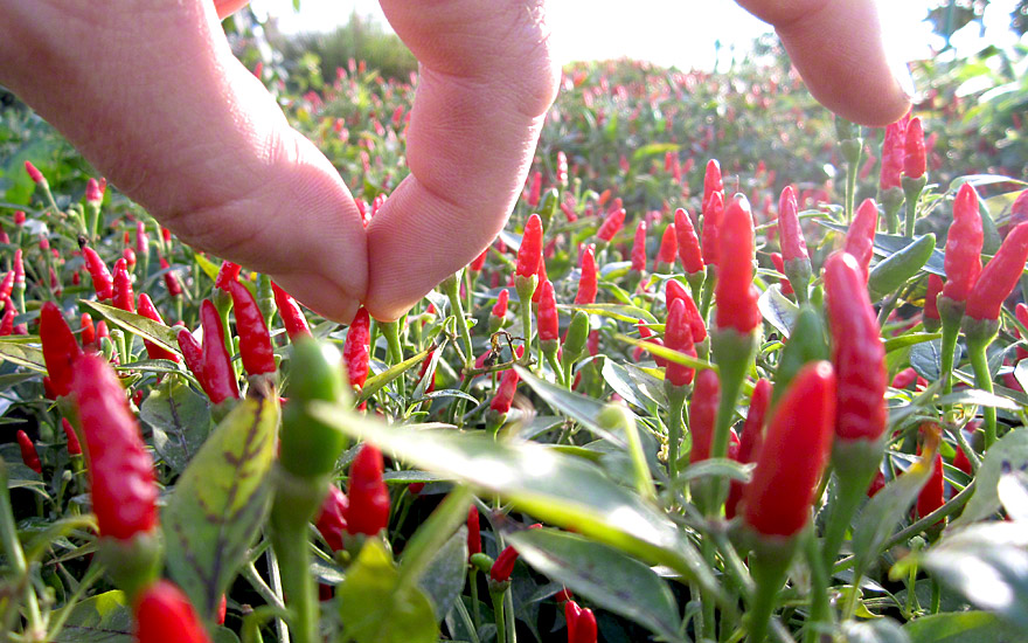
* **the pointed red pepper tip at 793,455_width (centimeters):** 1.0
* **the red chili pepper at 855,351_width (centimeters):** 0.9
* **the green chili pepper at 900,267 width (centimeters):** 0.7
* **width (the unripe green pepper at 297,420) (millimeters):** 9
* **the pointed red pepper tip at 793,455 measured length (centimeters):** 2.8
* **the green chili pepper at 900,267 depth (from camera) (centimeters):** 26.6
